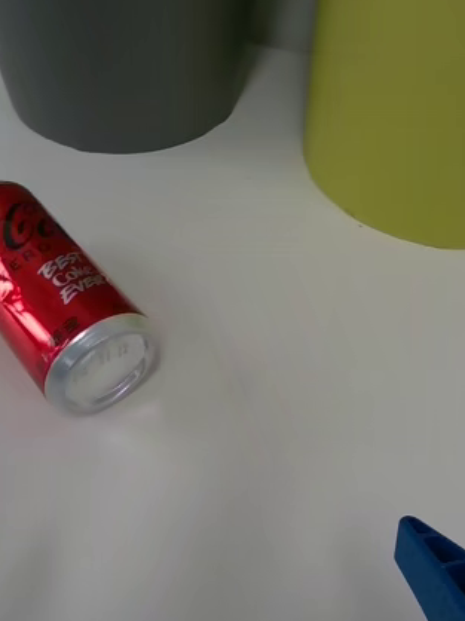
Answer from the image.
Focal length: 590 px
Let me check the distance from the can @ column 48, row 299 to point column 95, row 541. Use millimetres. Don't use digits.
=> Ninety-five millimetres.
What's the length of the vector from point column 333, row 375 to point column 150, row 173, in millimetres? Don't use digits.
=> One hundred seventy millimetres.
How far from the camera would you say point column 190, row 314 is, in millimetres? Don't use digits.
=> Two hundred eighty-seven millimetres.
